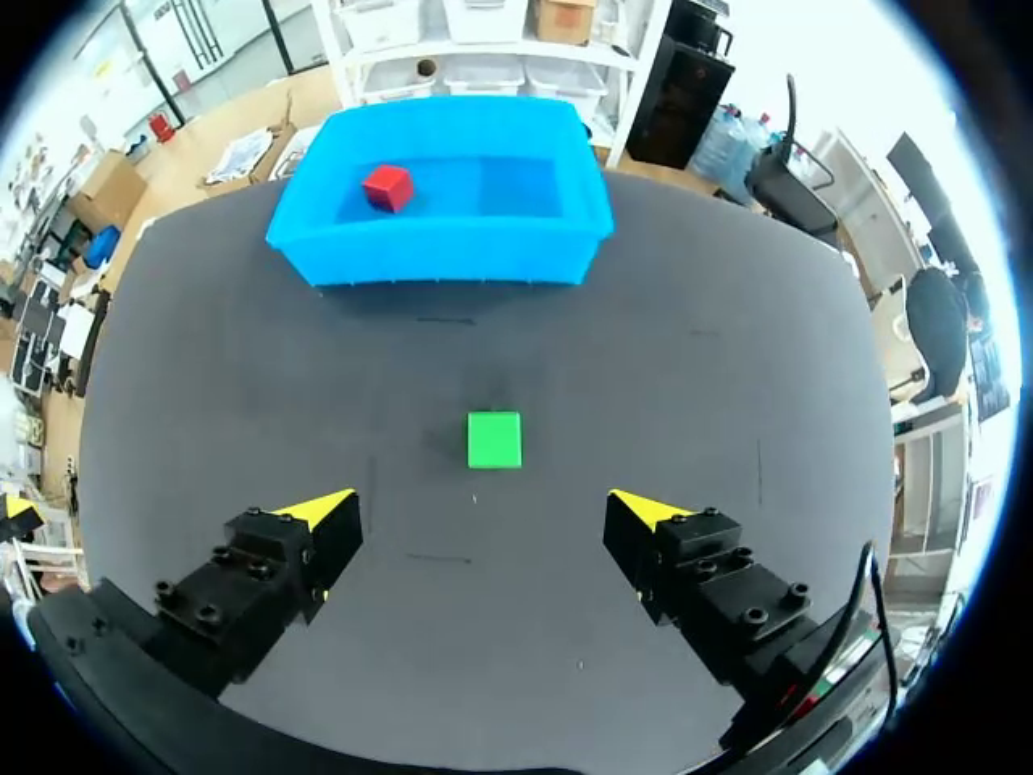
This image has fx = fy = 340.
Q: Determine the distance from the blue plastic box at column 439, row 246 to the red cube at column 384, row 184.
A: 9.7 centimeters
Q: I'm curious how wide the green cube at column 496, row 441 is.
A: 3.0 centimeters
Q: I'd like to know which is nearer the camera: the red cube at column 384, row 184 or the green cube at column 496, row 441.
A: the green cube
